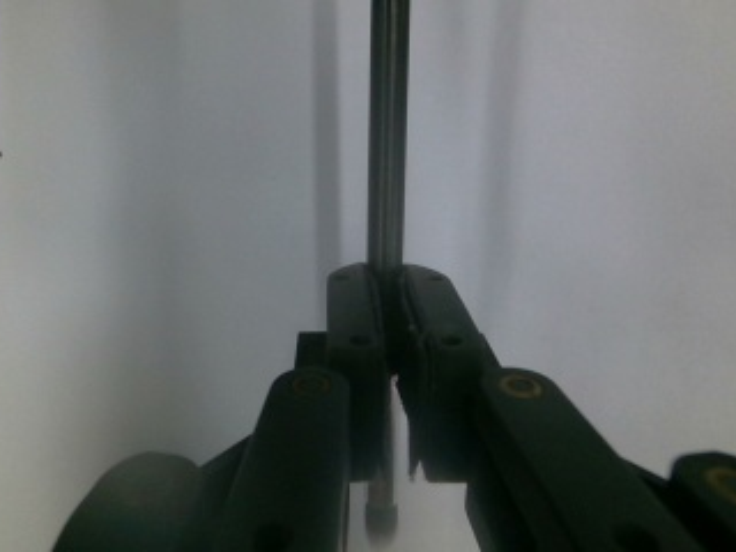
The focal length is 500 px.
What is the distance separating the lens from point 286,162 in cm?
15.6

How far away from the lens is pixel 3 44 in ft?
0.498

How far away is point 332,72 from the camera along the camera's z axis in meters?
0.155

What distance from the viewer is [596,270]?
0.521ft

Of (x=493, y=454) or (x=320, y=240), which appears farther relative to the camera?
(x=320, y=240)

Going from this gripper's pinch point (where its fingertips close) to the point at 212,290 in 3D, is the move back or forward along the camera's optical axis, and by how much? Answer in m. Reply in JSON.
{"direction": "forward", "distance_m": 0.044}

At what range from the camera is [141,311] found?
157mm

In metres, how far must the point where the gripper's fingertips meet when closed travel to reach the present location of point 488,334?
0.060

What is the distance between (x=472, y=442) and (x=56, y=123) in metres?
0.158

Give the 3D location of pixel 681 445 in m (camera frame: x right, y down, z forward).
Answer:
(0.098, 0.053, 0.161)

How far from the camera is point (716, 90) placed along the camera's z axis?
0.157m

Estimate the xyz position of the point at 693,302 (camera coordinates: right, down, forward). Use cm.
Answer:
(10.0, 0.8, 16.0)

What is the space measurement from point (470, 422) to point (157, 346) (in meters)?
0.120

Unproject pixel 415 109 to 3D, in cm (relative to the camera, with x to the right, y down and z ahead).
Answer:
(1.4, -5.2, 15.6)

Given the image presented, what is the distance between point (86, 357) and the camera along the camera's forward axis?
0.157 m

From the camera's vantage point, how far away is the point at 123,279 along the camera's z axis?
0.156 meters

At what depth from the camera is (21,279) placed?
155 millimetres

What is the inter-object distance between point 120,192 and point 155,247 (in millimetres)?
21

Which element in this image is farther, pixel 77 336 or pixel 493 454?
pixel 77 336

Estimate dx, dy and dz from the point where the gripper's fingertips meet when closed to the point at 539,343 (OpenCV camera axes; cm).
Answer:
(5.1, 1.5, 4.7)

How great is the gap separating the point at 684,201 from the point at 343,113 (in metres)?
0.108

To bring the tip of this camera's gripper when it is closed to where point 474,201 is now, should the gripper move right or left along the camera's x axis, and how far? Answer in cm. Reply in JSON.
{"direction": "right", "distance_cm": 3.1}

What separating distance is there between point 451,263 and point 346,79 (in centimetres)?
6.6
